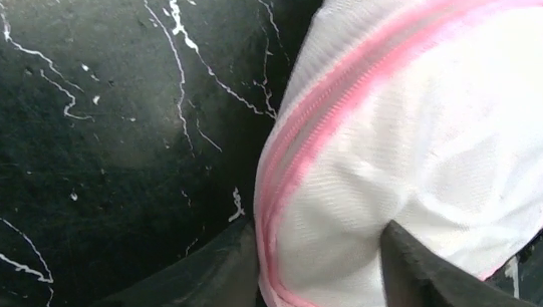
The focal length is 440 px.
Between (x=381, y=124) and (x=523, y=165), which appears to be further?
(x=523, y=165)

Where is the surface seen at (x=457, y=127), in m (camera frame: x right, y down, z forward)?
(0.055, -0.008, 0.123)

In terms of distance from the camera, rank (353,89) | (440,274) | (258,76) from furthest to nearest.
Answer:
(258,76), (353,89), (440,274)

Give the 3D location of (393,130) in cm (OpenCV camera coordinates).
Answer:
(3.4, -0.6, 11.6)

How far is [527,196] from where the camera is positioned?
15.8 cm

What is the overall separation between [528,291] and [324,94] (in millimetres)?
264

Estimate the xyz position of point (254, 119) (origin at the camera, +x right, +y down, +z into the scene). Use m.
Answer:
(-0.005, -0.012, 0.158)

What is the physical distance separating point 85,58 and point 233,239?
0.066 m

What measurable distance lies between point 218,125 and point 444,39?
0.256ft

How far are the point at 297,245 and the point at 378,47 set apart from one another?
0.203 ft

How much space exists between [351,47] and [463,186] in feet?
0.191

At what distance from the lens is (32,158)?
0.422ft

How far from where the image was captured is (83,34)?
12.9 cm

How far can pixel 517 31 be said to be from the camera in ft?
0.393

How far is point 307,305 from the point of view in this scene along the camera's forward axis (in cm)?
14.3

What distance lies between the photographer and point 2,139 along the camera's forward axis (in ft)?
0.409

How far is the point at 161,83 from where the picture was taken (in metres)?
0.141

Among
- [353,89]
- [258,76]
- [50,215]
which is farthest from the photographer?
[258,76]

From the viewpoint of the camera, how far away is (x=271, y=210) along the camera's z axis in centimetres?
12.5

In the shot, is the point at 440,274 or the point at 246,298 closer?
the point at 440,274

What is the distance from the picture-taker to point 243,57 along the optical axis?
0.497ft

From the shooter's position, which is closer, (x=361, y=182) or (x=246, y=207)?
(x=361, y=182)
